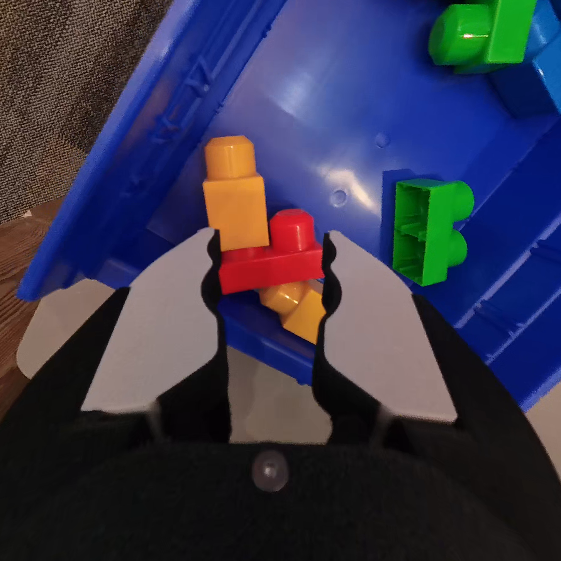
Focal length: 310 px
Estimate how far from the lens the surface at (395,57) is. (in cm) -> 17.2 cm
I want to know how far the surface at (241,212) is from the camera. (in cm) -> 16.2 cm
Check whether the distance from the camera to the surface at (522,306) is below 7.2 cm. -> Nope
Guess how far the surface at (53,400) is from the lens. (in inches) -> 2.5 in
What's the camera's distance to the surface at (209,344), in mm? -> 76 mm
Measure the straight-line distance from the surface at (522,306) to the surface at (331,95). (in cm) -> 16.2 cm
